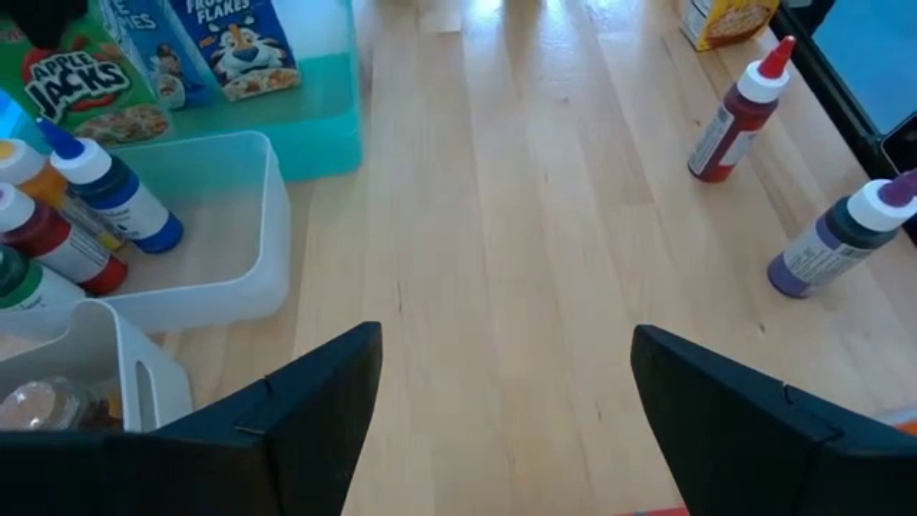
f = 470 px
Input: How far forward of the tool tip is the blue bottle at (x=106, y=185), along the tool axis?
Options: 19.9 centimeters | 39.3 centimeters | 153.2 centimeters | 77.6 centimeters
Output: 19.9 centimeters
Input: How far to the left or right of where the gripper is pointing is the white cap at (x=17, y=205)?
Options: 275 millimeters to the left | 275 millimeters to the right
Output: 275 millimeters to the left
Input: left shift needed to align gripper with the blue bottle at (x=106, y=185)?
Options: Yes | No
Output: Yes
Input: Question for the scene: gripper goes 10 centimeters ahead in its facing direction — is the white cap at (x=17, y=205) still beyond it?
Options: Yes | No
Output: Yes
